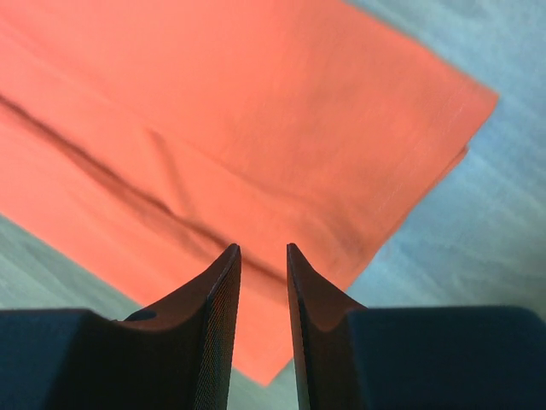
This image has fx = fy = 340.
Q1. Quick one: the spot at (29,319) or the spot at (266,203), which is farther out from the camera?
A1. the spot at (266,203)

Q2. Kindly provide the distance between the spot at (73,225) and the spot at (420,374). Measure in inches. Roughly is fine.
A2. 11 inches

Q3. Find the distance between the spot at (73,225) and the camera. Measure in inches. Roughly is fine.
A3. 10 inches

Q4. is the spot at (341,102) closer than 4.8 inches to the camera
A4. no

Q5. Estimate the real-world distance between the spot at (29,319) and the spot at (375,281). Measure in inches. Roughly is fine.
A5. 8 inches

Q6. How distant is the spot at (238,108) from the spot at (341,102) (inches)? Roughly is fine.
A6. 2 inches

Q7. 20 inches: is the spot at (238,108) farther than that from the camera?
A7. no

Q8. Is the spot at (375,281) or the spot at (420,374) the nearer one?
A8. the spot at (420,374)

